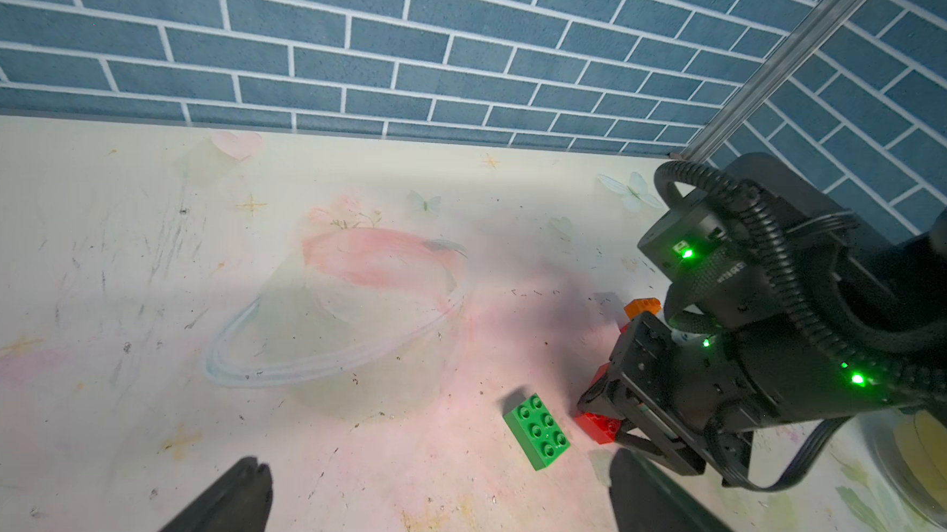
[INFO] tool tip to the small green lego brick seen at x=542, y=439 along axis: 6 in
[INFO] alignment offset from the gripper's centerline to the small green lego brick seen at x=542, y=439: right 3 in, down 7 in
